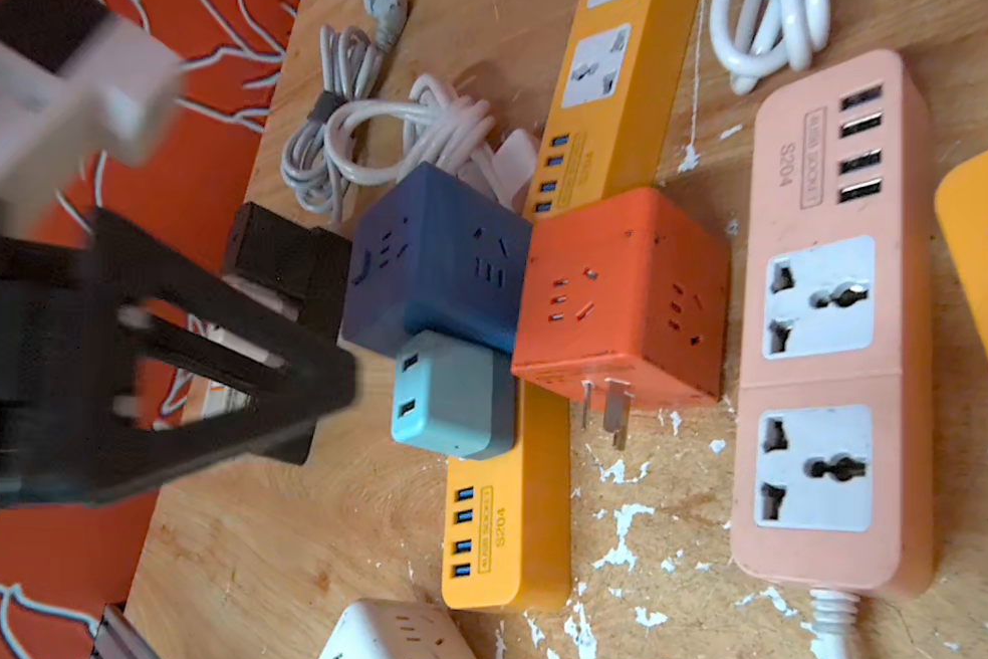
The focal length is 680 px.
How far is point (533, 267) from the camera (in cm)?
26.3
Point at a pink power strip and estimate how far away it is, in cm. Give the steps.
Location: (835, 360)
Opposite edges: (832, 66), (832, 588)
Apparent size = 588 - 66 = 522 px
Physical size ~ 15.7 cm
Depth = focal length * physical size / apparent size = 680 * 15.7 / 522 = 20.5 cm
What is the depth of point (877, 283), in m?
0.197
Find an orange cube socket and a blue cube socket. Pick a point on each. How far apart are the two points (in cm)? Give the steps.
Orange cube socket: pixel (628, 272), depth ~ 22.8 cm
Blue cube socket: pixel (440, 247), depth ~ 26.4 cm
Gap in the image plane ~ 7.1 cm
Depth gap = 26.4 - 22.8 = 3.6 cm
Straight-line distance = sqrt(gap in the image plane**2 + depth gap**2) = sqrt(7.1**2 + 3.6**2) = 8.0 cm
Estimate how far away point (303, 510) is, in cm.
46.0
